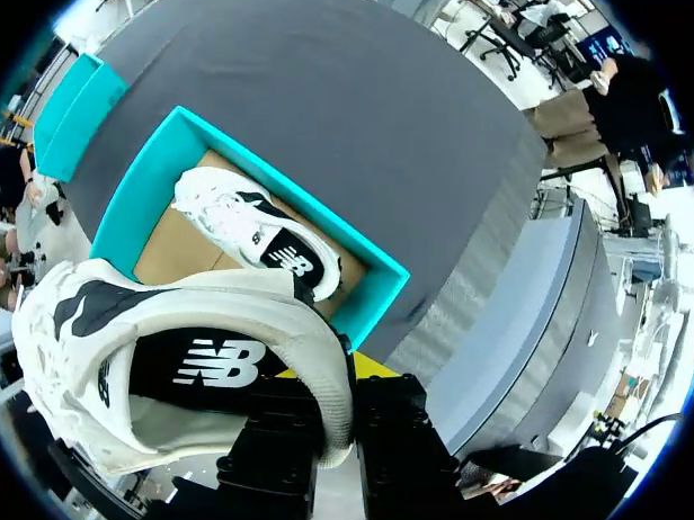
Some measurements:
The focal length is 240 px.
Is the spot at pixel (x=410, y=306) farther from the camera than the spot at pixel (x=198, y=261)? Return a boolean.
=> true
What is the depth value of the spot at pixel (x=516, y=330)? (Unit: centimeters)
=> 60
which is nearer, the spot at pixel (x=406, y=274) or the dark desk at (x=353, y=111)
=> spot at pixel (x=406, y=274)
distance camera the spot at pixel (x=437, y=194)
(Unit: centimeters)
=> 41
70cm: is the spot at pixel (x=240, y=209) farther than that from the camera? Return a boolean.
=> false
